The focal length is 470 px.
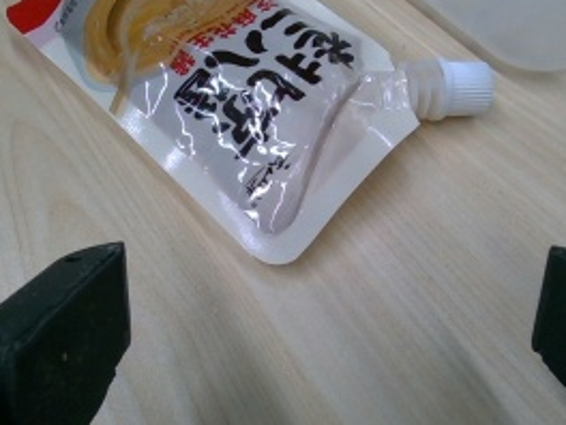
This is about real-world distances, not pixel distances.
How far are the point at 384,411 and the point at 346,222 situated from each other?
54mm

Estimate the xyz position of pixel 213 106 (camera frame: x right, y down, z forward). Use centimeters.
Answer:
(-2.2, -3.3, 14.8)

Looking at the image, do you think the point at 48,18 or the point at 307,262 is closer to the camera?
the point at 307,262

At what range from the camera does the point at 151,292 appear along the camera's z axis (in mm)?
133

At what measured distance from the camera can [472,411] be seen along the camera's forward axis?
0.111 meters

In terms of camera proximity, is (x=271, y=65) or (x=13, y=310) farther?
(x=271, y=65)

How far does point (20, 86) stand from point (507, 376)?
195mm

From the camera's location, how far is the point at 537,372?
11.5 cm

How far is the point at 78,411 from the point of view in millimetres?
71

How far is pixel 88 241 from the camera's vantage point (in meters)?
0.143

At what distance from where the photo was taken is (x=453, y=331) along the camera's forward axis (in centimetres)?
12.2

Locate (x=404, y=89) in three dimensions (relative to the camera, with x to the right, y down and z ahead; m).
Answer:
(0.037, -0.038, 0.145)

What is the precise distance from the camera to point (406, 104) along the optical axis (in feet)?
0.470

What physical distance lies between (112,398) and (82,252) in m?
0.053

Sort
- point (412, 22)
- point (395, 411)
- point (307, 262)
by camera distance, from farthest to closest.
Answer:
point (412, 22)
point (307, 262)
point (395, 411)

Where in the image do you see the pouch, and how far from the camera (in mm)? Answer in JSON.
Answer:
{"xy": [239, 89], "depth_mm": 148}

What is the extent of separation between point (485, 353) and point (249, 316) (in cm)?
6.3

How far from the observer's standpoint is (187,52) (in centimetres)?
15.7
